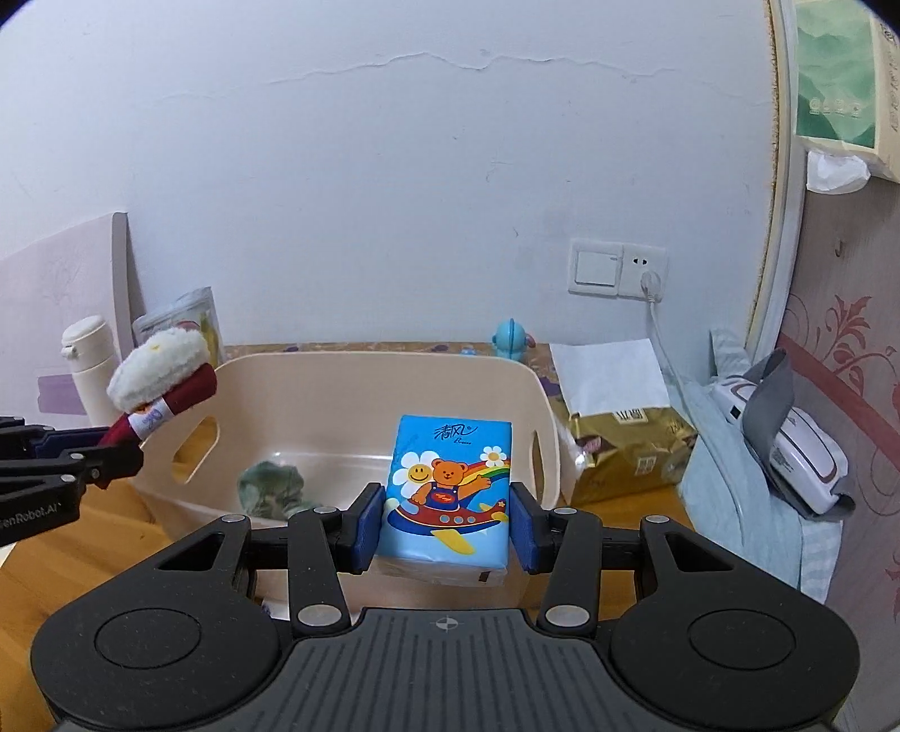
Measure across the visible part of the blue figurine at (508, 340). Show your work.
True size: about 5.1 cm
Opposite edges: (496, 330), (524, 353)
Size in the image = sqrt((524 - 496)^2 + (353 - 330)^2) = 36 px
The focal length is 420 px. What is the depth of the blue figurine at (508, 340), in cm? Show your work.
Depth = focal length * true size / size in the image = 420 * 5.1 / 36 = 59.5 cm
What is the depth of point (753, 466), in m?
0.40
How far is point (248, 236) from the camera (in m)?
0.59
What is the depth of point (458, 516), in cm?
12.5
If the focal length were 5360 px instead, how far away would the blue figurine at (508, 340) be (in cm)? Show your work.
Depth = focal length * true size / size in the image = 5360 * 5.1 / 36 = 759.3 cm
